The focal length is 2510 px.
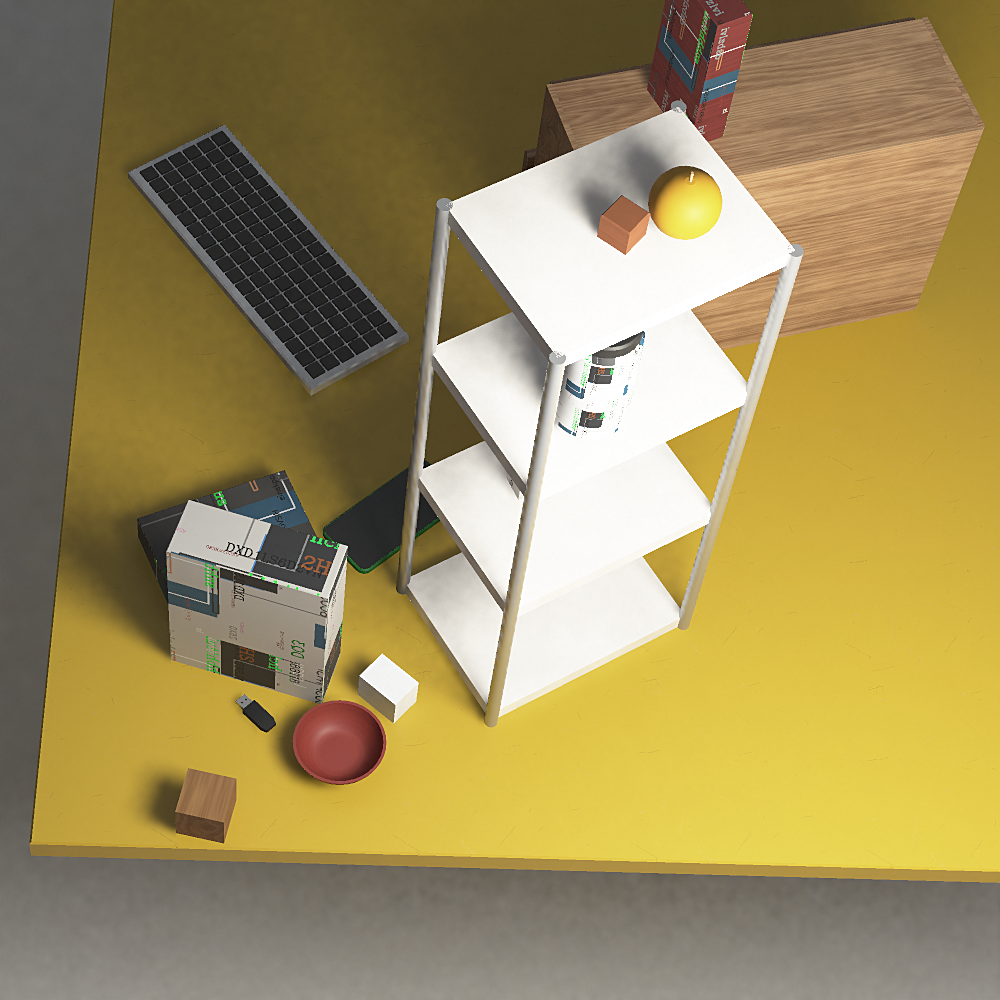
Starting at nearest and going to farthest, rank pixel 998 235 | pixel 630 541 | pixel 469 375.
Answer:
pixel 469 375, pixel 630 541, pixel 998 235

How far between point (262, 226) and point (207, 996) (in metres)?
1.032

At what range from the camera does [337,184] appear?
2.849m

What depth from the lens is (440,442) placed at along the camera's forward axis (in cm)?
267.2

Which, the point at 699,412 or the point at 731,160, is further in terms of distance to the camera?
the point at 731,160

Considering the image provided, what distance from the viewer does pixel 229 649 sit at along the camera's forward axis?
2.449 m

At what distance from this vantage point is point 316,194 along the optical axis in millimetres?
2838

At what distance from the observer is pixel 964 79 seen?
3022 mm

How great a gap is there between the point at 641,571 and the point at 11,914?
111.5cm

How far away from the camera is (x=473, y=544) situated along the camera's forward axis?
7.711 feet

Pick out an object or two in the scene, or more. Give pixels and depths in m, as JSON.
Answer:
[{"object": "box", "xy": [700, 59], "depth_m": 2.426}]

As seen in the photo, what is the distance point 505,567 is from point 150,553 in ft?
1.339

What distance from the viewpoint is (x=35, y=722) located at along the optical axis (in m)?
3.391

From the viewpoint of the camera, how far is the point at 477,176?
2.873m

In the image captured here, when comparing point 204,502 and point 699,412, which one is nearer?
point 699,412

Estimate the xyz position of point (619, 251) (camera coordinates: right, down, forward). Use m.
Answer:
(0.097, -0.202, 2.042)

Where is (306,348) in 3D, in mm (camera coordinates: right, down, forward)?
(-208, -163, 2705)

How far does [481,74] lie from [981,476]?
0.762m
